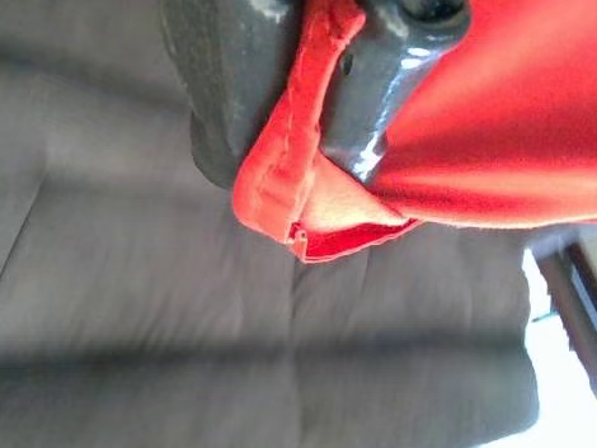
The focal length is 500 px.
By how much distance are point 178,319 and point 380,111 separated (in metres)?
0.620

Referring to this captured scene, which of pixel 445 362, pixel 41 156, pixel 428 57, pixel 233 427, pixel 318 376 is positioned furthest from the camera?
pixel 445 362

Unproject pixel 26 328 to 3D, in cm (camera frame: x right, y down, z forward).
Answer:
(-28.9, 11.1, 52.2)

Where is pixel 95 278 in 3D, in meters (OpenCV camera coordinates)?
(-0.234, 0.063, 0.573)

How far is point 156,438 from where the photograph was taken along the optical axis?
57.2 centimetres

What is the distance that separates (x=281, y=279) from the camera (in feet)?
2.557

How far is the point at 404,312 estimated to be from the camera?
910 millimetres

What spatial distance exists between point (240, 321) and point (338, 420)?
0.762 ft

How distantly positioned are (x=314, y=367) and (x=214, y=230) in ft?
0.948

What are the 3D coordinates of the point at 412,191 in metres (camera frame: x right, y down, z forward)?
(0.020, -0.006, 0.091)

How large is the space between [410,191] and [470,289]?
985 mm

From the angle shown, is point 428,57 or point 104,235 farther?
point 104,235

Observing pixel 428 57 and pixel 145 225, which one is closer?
pixel 428 57

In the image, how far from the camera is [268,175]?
70 millimetres

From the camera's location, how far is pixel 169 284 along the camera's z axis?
0.634m

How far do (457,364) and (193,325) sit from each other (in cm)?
54.6

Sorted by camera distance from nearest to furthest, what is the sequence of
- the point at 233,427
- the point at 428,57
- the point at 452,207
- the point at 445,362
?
the point at 428,57, the point at 452,207, the point at 233,427, the point at 445,362

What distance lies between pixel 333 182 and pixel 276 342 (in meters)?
0.724

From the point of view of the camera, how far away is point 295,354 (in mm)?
801

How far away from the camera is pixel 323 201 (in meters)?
0.078

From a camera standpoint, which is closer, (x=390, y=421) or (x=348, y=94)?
(x=348, y=94)

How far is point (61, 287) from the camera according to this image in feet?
1.797

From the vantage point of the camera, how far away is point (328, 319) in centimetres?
83.1
